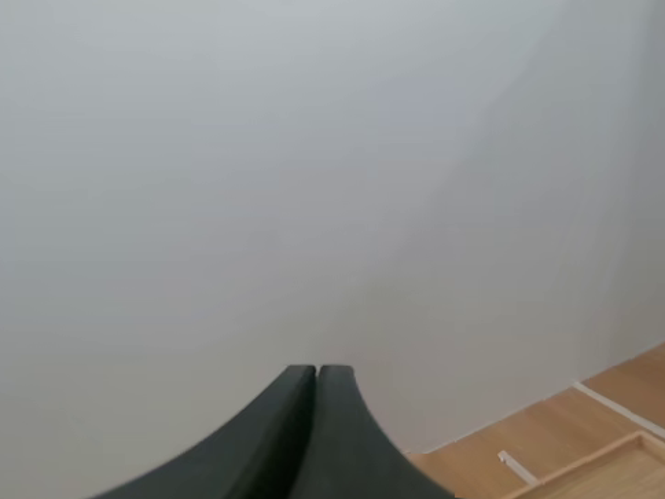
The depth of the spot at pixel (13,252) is 51 cm.
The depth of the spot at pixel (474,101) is 61 cm.
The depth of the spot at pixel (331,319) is 61 cm.
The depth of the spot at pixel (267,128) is 56 cm.
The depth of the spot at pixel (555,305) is 69 cm.
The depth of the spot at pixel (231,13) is 53 cm.
